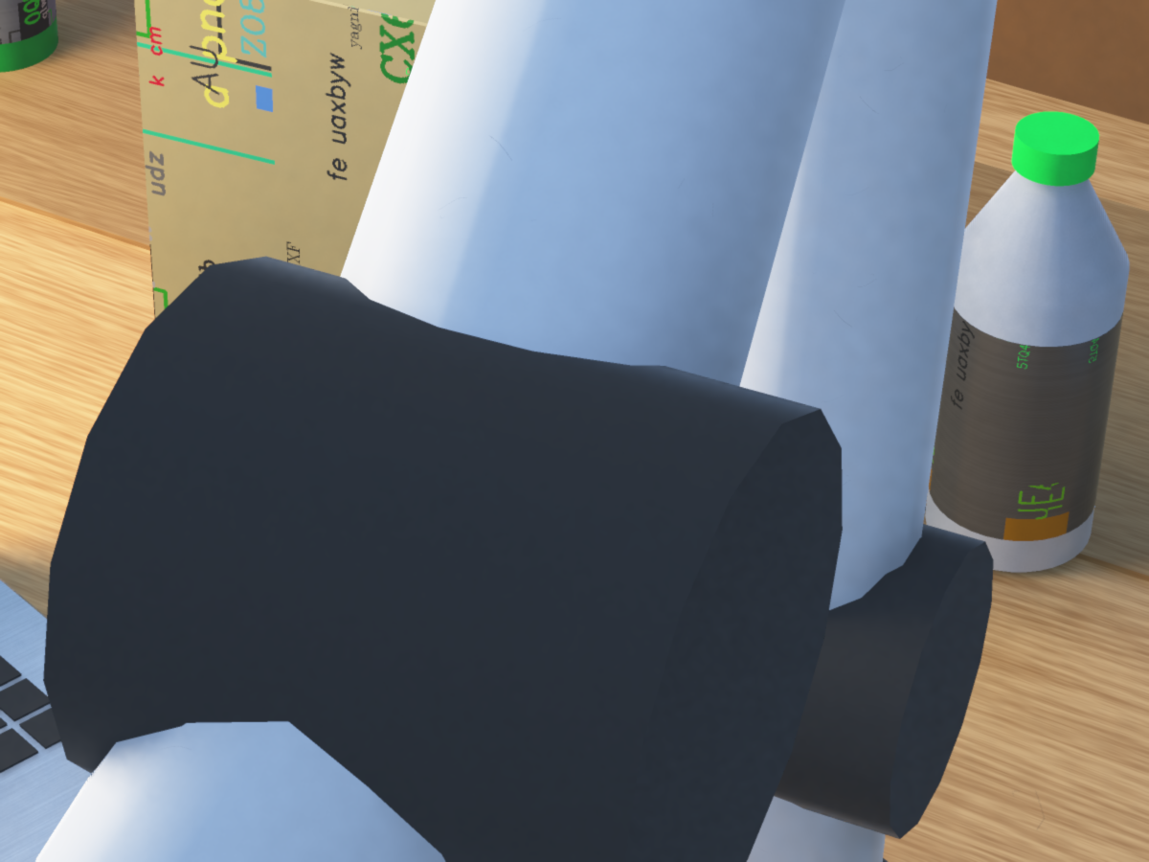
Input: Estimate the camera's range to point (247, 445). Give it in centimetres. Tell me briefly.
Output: Point (247, 445) sits about 49.1 cm away.
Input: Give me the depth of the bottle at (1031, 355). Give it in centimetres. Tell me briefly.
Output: It's about 119.1 cm away.
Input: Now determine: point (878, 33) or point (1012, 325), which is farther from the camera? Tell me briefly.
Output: Point (1012, 325) is deeper.
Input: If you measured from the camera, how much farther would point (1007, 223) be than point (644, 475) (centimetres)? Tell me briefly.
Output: It's 70.4 cm farther away.
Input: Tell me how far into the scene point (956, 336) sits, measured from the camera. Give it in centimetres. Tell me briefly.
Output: About 121.1 cm from the camera.
